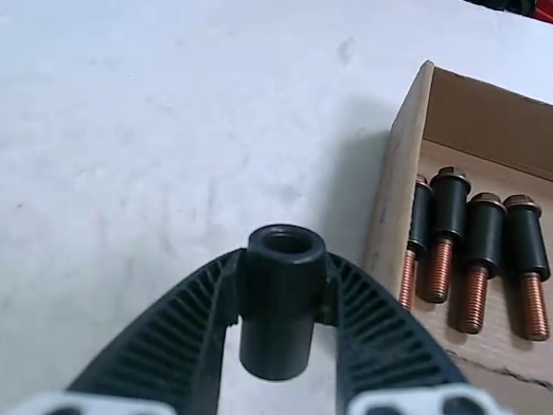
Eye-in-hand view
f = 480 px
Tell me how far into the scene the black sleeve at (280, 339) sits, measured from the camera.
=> 130mm
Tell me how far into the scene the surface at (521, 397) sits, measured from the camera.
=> 168mm
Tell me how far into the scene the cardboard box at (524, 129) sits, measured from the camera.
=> 257mm
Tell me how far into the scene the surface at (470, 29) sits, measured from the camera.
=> 376mm
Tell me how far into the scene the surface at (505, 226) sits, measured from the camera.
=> 239mm
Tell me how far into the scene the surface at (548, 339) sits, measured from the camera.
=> 216mm
